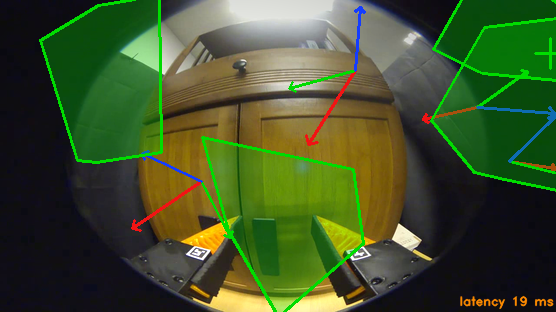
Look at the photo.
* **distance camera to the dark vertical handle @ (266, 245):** 0.159m
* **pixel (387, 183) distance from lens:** 0.164m
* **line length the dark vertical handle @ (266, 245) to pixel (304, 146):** 0.165m
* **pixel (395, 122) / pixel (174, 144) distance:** 0.375m
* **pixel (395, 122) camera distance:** 0.168m
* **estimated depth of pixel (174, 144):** 0.186m
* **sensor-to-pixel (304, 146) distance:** 0.175m
